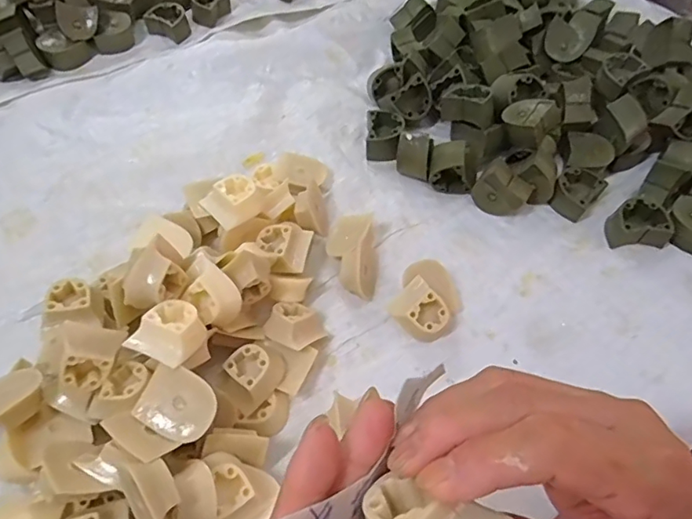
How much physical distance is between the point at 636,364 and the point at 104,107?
0.578 meters

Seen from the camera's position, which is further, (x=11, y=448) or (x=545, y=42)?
(x=545, y=42)

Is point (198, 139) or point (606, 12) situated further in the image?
point (606, 12)

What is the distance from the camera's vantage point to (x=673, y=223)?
469 mm

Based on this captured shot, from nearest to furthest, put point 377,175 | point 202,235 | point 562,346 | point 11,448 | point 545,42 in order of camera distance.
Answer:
point 11,448, point 562,346, point 202,235, point 377,175, point 545,42

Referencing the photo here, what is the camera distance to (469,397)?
0.636 feet

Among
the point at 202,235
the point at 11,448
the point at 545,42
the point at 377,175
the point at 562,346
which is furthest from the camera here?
the point at 545,42

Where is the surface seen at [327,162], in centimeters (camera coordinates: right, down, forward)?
(-1.9, -10.1, 54.6)

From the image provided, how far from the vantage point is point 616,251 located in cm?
48.2

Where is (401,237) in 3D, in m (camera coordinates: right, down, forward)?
(0.052, -0.020, 0.497)

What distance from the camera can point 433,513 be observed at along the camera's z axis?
0.569 feet

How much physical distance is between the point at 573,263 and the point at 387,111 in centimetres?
23.8

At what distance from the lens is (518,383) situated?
195 mm

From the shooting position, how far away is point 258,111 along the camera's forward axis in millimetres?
580

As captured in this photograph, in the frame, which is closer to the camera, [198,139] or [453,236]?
[453,236]

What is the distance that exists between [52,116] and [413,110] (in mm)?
389

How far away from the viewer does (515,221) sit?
0.504 m

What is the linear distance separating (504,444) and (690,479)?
61mm

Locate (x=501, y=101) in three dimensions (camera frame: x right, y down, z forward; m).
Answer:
(0.157, -0.160, 0.530)

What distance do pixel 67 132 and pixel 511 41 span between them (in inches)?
18.89

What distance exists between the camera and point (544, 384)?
199 mm

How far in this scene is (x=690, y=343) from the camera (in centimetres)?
43.3

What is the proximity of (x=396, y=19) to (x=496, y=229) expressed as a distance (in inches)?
12.31
